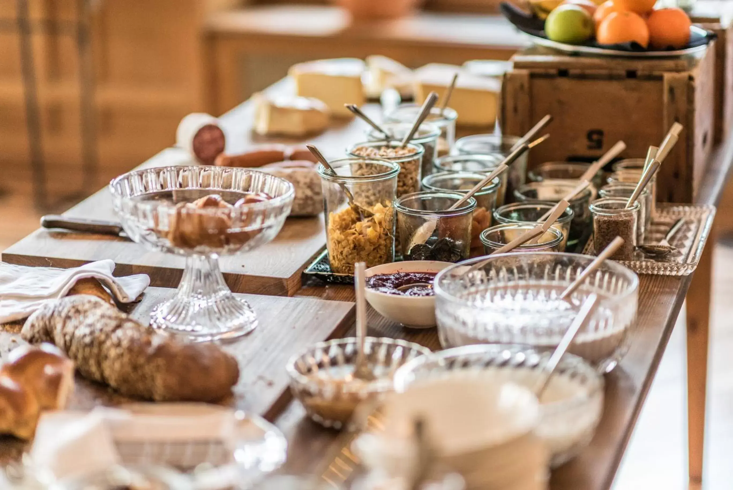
the footed glass bowl at <537, 303> span - 0.22 meters.
camera range to the wooden crate at <616, 109> - 2.20 meters.
the glass bowl at <525, 369> overall length - 0.19 meters.
the footed glass bowl at <537, 303> observed depth - 1.63 meters.
the baked pastry at <132, 353> observed depth - 1.48 meters.
the fruit bowl at <201, 236> camera range - 1.57 meters.
